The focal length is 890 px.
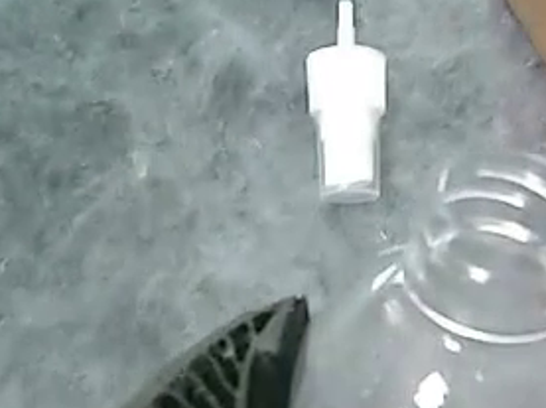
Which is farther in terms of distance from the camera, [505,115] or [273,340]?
[505,115]

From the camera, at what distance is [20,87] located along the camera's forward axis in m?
0.263

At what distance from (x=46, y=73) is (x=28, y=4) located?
0.023 meters

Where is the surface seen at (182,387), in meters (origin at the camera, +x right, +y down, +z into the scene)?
(-0.011, 0.022, 0.113)

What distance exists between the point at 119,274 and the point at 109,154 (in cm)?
3.5

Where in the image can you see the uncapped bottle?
[454,403]

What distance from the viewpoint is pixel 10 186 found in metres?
0.254

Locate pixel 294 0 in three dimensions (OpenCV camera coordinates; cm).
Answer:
(0.7, -6.5, 28.5)

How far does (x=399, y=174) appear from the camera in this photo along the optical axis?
26.9cm

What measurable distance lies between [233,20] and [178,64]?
23 millimetres

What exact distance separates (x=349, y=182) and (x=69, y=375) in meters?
0.090

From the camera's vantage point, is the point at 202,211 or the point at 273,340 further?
the point at 202,211

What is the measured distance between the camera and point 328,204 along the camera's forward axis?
0.263 m

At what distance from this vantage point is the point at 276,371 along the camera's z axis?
120 mm

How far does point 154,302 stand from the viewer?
9.81 inches

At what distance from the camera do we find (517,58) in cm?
28.6

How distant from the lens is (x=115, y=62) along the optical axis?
269 millimetres
